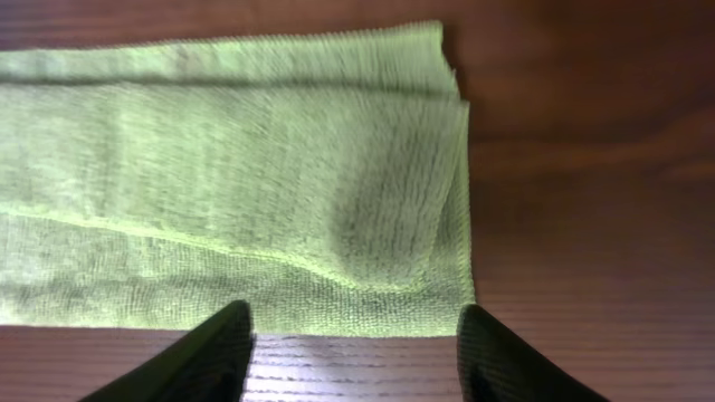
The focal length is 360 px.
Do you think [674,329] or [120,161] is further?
[120,161]

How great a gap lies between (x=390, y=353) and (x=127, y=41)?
0.610ft

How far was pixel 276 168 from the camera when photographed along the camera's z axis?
159mm

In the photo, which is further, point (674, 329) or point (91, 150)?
point (91, 150)

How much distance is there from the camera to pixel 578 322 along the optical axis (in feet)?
0.47

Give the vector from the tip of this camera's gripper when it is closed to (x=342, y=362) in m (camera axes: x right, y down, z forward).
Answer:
(-0.005, 0.034, 0.058)

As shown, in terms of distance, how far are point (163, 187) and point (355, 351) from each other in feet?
0.37

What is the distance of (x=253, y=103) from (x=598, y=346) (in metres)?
0.17

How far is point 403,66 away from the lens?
15.4cm

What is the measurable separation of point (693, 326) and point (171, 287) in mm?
214

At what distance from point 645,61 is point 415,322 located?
139mm

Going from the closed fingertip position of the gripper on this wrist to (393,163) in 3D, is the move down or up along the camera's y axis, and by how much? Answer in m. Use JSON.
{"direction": "up", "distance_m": 0.050}

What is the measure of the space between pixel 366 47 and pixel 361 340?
125mm

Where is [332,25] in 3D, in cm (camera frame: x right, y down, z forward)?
(-1.0, -7.7, 15.9)

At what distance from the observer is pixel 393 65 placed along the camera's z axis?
15.5 centimetres

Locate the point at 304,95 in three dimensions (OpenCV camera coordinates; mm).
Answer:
(-22, -46, 159)

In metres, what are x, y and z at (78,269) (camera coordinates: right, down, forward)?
(-0.129, 0.033, 0.168)

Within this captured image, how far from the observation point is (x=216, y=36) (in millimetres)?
165

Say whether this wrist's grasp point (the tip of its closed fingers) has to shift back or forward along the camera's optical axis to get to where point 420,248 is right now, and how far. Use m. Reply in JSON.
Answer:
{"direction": "forward", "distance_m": 0.056}

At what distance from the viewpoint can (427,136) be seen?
0.15m

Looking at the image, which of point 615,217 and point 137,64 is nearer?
point 615,217

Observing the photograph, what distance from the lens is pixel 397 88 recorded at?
0.507ft

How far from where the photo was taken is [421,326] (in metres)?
0.15

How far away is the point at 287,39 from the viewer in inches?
6.32

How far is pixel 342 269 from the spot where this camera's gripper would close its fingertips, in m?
0.06
